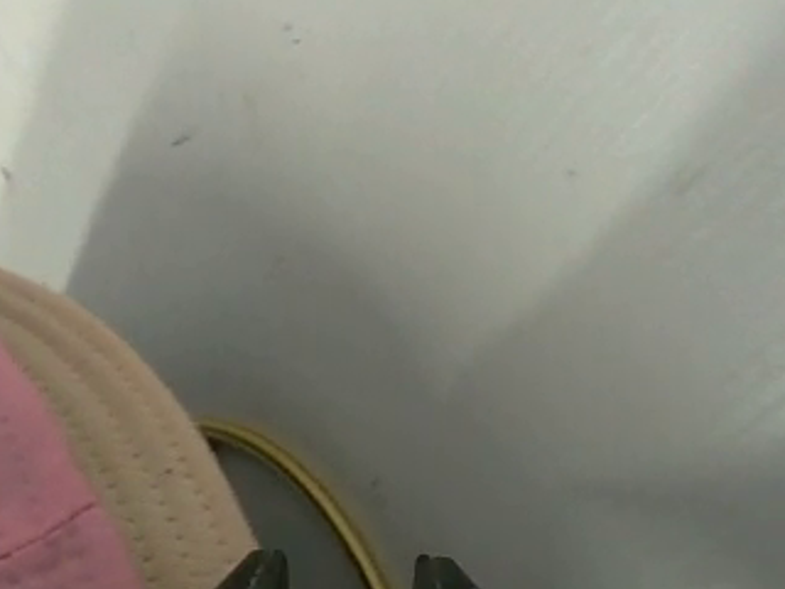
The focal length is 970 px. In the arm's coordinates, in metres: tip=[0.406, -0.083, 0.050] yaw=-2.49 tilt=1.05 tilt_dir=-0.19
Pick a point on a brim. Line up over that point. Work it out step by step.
Brim: pixel (141, 452)
Where the gripper would land: (505, 517)
Error right in the picture ≈ -0.019 m
Error up in the picture ≈ 0.016 m
Picture right, in the arm's axes = (cos(yaw), sin(yaw)) = (cos(-2.49), sin(-2.49)) = (-0.795, -0.606)
Picture up, in the arm's axes = (-sin(yaw), cos(yaw)) = (0.606, -0.795)
Move = error right · picture right + error up · picture up = -0.019 · (-0.795, -0.606) + 0.016 · (0.606, -0.795) = (0.025, -0.001) m
Target = tip + move = (0.406, -0.083) + (0.025, -0.001) = (0.431, -0.084) m
Length of the move = √(0.025² + (-0.001)²) = 0.025 m
Already lined up (within 0.02 m)? 0.025 ≥ 0.02, so no
